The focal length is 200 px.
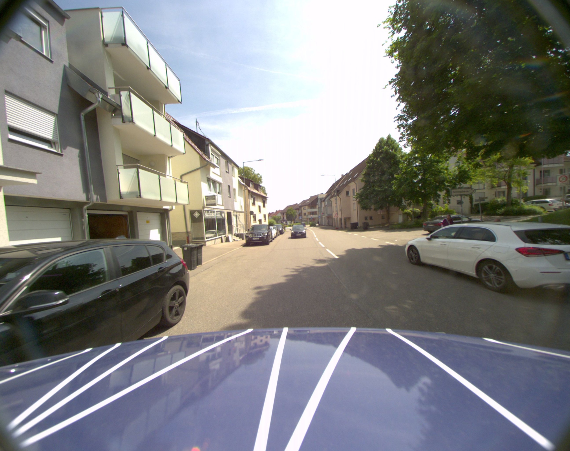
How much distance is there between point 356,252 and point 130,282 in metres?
10.2

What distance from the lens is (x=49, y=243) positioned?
6.13m

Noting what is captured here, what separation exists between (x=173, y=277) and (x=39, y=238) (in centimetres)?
591

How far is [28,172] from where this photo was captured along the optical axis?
5266 mm

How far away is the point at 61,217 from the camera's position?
647cm

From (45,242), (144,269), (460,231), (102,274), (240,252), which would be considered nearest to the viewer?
(102,274)

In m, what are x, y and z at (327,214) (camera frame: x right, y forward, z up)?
(12.02, 58.15, 3.94)

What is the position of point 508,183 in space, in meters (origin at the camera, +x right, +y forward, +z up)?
(28.39, 25.49, 5.56)

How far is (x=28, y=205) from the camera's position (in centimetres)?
545

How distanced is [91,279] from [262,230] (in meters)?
15.1

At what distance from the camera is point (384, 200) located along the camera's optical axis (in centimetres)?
3136

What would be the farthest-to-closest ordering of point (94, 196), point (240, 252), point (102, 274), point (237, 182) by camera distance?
point (237, 182) > point (240, 252) > point (94, 196) > point (102, 274)

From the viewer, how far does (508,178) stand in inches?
1006

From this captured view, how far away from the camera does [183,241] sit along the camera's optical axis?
48.3 ft

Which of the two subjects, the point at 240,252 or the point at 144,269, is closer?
the point at 144,269

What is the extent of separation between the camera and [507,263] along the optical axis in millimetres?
3801

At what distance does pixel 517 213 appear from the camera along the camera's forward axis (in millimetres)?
24030

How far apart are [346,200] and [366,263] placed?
34651mm

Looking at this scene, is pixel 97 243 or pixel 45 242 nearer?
pixel 45 242

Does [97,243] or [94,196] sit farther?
[97,243]

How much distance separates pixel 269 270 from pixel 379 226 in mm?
29776

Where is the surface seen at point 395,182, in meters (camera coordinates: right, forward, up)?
(14.17, 25.82, 5.76)

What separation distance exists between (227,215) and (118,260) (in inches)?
745
